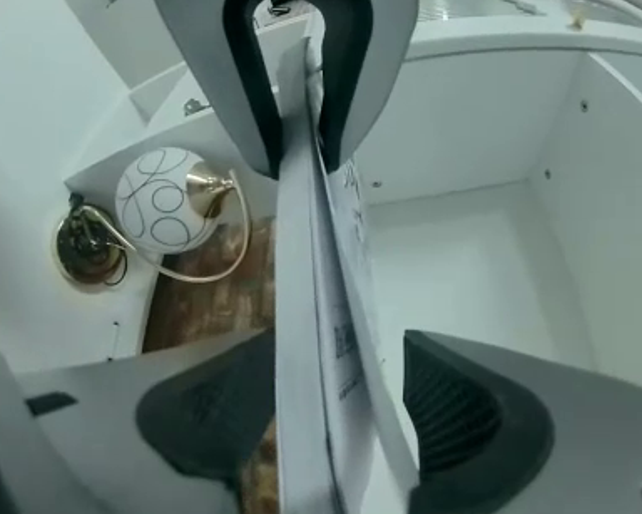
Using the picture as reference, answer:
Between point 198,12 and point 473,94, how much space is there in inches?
11.01

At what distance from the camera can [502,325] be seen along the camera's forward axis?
0.291 m

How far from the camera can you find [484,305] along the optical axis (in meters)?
0.309

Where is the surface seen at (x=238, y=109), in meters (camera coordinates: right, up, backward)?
(-0.035, 0.058, -0.090)

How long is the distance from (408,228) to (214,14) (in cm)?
37.1

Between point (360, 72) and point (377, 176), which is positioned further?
point (377, 176)

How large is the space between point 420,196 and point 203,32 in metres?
0.387

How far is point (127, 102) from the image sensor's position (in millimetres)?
467

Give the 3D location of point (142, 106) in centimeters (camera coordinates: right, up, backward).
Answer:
(-45.0, 34.6, -49.0)

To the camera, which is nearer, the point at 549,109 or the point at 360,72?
the point at 360,72

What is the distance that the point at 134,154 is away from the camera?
0.992ft

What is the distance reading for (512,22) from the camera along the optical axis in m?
0.150

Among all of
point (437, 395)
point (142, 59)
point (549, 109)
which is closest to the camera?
point (437, 395)

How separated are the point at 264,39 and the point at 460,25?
0.366 m

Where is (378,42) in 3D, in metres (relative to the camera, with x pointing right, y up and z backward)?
(0.021, 0.082, -0.074)

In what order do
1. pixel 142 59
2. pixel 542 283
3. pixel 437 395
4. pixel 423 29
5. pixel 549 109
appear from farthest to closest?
pixel 142 59, pixel 542 283, pixel 549 109, pixel 423 29, pixel 437 395

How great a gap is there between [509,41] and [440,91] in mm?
90

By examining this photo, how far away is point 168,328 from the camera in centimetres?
52.3

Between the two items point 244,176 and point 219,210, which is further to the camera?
point 244,176

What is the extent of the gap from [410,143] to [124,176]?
13.59 inches

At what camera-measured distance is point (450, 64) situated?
18.5 centimetres

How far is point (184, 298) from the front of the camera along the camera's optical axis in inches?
21.36

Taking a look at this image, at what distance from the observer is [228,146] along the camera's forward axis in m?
0.297
